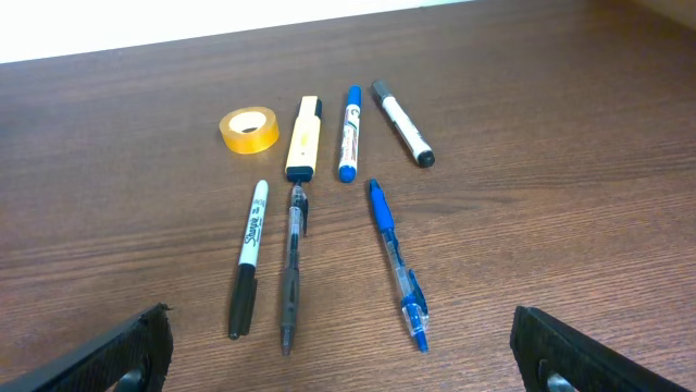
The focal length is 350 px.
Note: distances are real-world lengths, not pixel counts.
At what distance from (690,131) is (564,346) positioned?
1.291ft

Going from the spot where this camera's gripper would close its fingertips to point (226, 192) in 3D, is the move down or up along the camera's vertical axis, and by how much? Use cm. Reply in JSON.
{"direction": "up", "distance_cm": 3.7}

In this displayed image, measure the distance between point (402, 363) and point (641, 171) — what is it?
26.8 cm

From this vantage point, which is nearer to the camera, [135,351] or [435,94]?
[135,351]

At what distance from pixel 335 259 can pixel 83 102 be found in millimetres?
396

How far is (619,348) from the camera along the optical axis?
0.676 ft

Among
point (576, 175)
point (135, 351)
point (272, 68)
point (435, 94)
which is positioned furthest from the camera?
point (272, 68)

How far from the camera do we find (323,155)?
338mm

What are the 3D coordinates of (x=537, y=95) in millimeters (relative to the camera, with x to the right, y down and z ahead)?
(213, -110, 387)

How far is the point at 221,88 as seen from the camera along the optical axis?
0.436 metres

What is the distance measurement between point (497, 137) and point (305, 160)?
0.616 ft

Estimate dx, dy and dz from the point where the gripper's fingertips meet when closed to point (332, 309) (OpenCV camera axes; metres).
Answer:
(-0.008, 0.041, 0.138)

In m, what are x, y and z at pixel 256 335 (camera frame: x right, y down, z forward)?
(-0.056, 0.090, 0.223)

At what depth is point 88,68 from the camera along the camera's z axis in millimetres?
498

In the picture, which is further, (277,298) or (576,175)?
(576,175)

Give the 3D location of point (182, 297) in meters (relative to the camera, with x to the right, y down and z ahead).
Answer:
(-0.113, 0.072, 0.244)

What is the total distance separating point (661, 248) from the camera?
9.81 inches

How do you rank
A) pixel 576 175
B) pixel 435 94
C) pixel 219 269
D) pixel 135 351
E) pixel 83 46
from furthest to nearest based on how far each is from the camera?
pixel 83 46
pixel 435 94
pixel 576 175
pixel 219 269
pixel 135 351

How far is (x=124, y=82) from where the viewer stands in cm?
46.2

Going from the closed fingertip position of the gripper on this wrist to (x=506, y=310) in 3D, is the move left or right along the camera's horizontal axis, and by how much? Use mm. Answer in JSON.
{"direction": "right", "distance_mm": 104}

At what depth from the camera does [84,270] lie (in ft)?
0.868

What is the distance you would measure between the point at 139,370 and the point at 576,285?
0.837 ft

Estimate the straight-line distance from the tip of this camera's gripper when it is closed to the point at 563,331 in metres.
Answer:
0.052

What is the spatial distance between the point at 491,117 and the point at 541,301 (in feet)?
0.667

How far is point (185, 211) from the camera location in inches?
11.78

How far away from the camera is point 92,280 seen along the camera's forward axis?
0.847 ft

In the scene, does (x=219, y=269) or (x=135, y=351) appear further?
(x=219, y=269)
